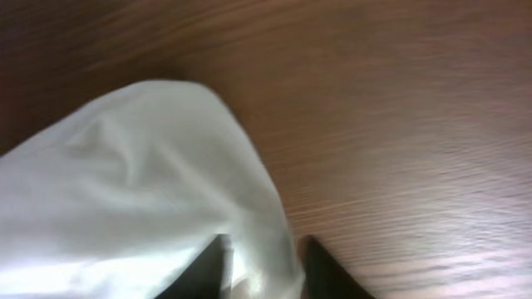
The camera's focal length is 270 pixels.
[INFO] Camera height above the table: 14.7 cm
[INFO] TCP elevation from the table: 6.1 cm
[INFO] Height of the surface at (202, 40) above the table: 0.0 cm
